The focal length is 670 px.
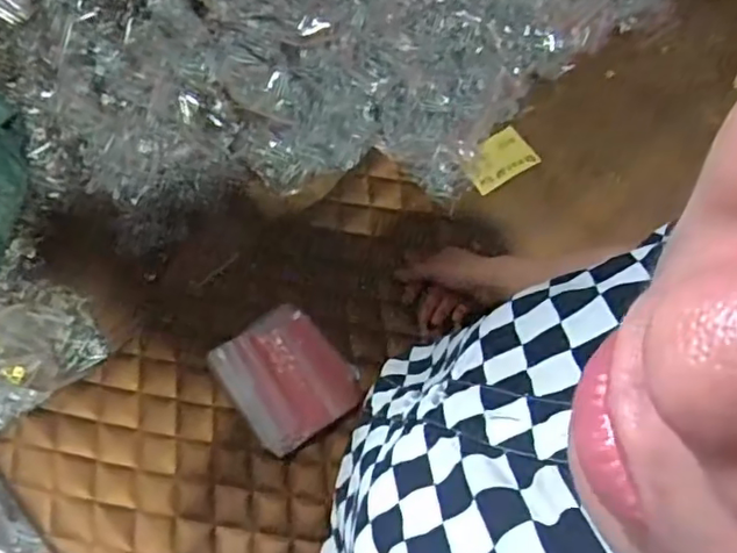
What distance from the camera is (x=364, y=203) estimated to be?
0.855 m

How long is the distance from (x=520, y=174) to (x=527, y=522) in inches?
26.85

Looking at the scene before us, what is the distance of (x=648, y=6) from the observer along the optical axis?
1.023m

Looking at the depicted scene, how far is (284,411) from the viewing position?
28.41 inches

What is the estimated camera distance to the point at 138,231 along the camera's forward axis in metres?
0.824

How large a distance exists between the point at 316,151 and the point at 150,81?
0.227m

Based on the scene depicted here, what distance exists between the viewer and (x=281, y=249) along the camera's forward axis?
2.759ft

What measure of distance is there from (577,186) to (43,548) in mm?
758

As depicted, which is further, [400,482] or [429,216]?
[429,216]

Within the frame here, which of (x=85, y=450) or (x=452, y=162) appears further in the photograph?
(x=452, y=162)

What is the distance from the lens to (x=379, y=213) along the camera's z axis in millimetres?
851

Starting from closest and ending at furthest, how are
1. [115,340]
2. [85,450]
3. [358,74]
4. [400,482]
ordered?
[400,482], [85,450], [115,340], [358,74]

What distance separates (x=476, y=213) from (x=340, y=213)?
0.174 metres

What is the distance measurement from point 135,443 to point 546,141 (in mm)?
644

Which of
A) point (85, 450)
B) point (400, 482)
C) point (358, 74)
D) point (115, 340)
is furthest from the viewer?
point (358, 74)

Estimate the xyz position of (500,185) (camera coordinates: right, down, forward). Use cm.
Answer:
(17.3, -12.0, 88.0)

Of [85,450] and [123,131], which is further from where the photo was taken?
[123,131]

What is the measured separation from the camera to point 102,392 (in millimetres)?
734

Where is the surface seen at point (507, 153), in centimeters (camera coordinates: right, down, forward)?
(18.6, -16.4, 89.7)

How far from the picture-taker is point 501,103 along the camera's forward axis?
90.5 cm

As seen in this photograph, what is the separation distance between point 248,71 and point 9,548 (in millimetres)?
601

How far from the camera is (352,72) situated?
0.855 m

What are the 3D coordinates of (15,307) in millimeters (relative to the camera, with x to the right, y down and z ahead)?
(-407, 36, 772)
